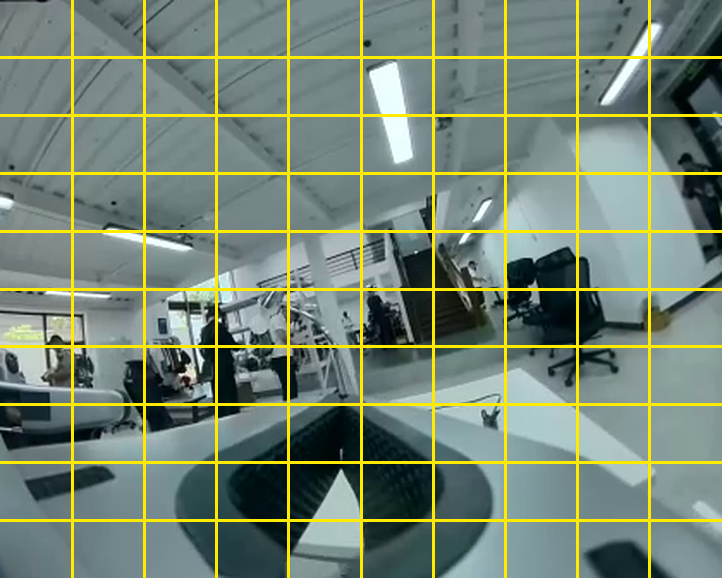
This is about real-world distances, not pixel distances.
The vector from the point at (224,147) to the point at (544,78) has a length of 11.3 ft.
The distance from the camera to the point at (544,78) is 6.5 ft.
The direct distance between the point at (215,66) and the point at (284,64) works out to 1.6 ft.
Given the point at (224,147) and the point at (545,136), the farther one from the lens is the point at (545,136).
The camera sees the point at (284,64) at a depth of 4.7 ft.
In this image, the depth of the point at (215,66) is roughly 4.1 ft.
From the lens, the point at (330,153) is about 8.6 ft away.
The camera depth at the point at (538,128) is 9.0 ft.
